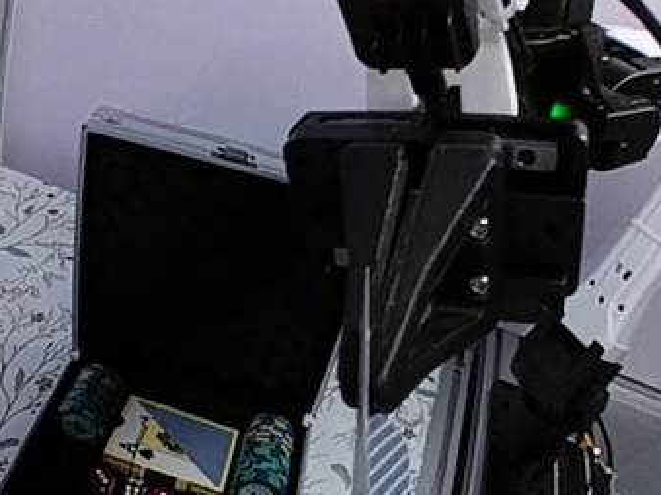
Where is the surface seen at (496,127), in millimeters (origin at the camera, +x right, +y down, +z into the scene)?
(54, -40, 211)

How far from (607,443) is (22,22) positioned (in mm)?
878

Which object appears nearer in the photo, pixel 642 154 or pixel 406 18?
pixel 406 18

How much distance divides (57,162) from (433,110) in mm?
766

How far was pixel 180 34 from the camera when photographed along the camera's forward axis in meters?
0.744

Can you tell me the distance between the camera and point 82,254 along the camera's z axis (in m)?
0.456

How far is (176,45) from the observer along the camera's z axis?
75.1 cm

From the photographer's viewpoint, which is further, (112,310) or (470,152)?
(112,310)

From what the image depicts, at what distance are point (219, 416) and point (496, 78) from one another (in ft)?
1.178

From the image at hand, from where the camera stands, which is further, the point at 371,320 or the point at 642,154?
the point at 642,154

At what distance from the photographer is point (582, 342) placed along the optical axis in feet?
1.678

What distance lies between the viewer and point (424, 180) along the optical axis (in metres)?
0.185

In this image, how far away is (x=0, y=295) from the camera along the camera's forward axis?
1.945 ft

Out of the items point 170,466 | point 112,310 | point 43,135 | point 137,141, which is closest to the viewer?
point 137,141

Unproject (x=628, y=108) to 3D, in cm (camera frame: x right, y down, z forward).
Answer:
(14.0, -6.8, 29.0)

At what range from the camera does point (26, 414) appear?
482mm

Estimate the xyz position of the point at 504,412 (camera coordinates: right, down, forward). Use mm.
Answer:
(163, 154, 595)

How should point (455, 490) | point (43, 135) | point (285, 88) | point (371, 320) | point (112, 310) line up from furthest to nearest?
point (43, 135) > point (285, 88) > point (455, 490) > point (112, 310) > point (371, 320)

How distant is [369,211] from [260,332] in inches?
12.08

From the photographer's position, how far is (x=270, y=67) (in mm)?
731

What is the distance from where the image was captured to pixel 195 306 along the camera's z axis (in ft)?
1.542

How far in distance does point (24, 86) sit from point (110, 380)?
0.533 metres

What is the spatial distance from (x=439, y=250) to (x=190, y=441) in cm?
36.0
